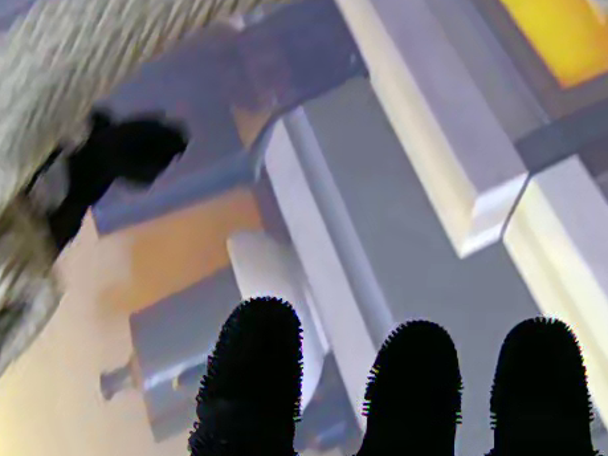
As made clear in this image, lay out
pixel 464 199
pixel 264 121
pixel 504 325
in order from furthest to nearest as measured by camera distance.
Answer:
pixel 264 121
pixel 464 199
pixel 504 325

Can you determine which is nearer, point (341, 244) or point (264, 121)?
point (341, 244)

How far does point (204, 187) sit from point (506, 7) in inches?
10.69

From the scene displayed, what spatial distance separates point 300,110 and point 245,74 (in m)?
0.07

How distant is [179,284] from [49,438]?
0.14 metres

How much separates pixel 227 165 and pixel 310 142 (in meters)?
0.07

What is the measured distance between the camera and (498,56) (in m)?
0.53

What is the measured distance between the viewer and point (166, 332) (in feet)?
1.73

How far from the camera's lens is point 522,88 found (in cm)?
50.8

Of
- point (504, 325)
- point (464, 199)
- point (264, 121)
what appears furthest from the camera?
point (264, 121)

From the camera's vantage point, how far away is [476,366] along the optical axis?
432 millimetres

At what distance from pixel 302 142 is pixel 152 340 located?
0.18m

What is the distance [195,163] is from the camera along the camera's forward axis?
1.932 feet

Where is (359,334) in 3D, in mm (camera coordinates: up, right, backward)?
(-69, 37, -471)

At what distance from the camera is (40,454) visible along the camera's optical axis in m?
0.52

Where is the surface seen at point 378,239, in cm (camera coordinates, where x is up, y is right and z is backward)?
(-0.8, 5.2, -49.7)

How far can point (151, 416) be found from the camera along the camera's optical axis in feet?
1.65

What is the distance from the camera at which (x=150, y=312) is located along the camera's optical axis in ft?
1.77

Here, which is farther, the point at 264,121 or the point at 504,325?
the point at 264,121

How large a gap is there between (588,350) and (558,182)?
0.12 meters

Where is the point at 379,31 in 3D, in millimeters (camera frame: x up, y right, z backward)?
(158, 62, -577)

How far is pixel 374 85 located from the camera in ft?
1.82
